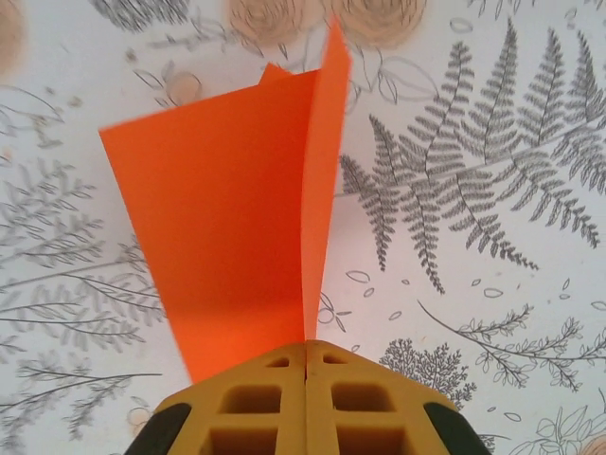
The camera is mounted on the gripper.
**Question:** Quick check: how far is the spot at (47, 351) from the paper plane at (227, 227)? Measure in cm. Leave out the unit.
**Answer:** 9.4

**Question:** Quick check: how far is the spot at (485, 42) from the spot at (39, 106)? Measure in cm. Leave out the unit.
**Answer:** 17.1

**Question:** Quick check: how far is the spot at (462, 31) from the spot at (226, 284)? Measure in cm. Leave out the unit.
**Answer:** 13.2

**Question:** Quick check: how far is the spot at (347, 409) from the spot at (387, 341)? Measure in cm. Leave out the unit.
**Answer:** 8.8

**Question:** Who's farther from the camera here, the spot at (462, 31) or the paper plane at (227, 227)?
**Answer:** spot at (462, 31)

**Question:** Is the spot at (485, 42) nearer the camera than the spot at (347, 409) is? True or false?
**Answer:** False.

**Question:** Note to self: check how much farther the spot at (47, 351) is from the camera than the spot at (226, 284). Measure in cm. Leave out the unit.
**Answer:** 2.2

